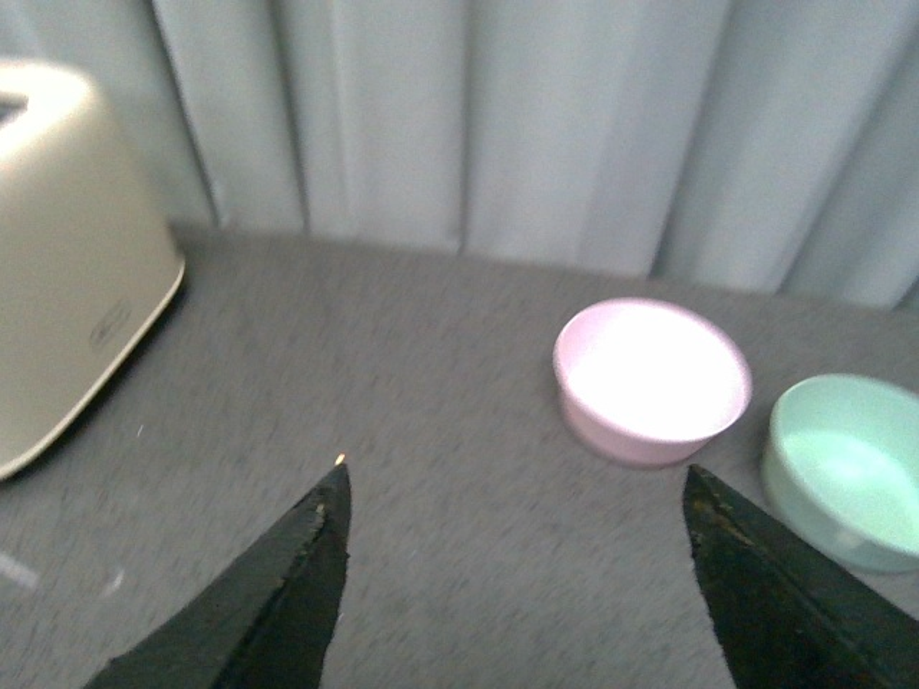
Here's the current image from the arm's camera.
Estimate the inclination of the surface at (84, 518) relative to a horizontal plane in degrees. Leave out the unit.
0
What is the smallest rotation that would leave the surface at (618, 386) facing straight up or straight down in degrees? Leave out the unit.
7
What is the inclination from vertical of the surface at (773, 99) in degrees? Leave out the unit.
3
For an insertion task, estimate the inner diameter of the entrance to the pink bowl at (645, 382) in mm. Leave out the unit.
113
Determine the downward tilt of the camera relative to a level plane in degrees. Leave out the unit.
44
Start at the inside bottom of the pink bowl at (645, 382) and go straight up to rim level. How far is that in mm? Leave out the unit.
45
